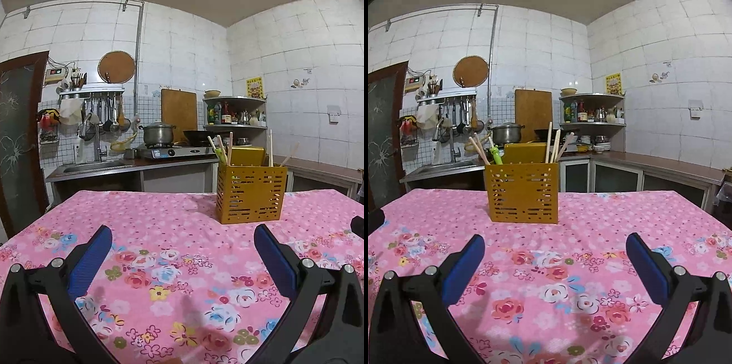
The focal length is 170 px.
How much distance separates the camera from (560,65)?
1769 millimetres

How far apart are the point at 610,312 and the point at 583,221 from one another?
0.740 feet

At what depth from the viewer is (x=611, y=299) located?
16.3 cm

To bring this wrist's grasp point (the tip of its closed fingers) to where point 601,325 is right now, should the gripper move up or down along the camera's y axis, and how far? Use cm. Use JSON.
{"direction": "down", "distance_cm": 11.5}

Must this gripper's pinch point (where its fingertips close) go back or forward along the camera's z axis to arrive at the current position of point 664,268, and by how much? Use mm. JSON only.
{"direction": "back", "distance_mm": 65}

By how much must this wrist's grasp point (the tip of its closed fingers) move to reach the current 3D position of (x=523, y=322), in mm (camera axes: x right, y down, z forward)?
(-34, 114, 10)

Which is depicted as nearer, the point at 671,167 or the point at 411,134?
the point at 671,167

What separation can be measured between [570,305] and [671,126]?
1675 millimetres

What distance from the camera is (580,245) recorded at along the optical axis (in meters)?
0.28

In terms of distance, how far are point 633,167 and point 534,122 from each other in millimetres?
1132

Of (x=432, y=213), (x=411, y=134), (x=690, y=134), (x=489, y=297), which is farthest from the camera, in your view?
(x=411, y=134)

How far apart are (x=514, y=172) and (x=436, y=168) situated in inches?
46.08

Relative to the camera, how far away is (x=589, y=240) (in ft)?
0.96

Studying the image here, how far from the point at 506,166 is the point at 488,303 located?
0.824 ft

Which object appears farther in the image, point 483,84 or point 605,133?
point 605,133

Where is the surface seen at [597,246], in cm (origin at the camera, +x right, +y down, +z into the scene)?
(8.2, 11.1, 27.5)

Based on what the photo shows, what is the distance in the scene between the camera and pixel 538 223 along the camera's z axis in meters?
0.37

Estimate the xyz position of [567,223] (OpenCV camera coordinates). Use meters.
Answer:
(0.036, 0.088, 0.358)

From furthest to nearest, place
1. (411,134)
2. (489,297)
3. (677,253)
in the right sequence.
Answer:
1. (411,134)
2. (677,253)
3. (489,297)

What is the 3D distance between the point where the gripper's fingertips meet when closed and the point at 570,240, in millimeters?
184

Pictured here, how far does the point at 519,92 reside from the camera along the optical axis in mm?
1615

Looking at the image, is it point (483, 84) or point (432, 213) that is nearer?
point (432, 213)

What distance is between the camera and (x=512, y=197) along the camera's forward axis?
35.6cm

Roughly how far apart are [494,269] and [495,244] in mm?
67

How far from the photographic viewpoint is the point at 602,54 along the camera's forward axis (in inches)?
68.16

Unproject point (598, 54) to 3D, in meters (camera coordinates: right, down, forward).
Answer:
(0.639, -1.719, 1.773)

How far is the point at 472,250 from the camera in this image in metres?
0.09
